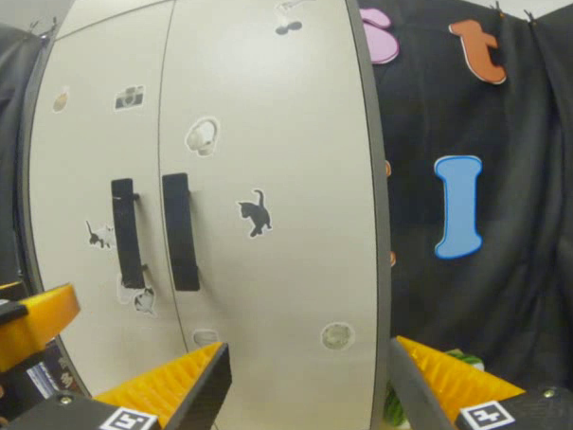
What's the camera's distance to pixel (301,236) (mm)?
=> Maybe 342 millimeters.
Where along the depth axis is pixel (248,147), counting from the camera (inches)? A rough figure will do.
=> It's roughly 13 inches from the lens.
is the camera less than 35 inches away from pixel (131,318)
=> Yes.
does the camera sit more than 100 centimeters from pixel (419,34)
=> No.
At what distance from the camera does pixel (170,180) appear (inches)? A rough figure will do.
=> Roughly 12 inches.
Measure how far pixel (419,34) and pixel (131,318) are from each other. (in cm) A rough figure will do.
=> About 99 centimeters, straight-line.
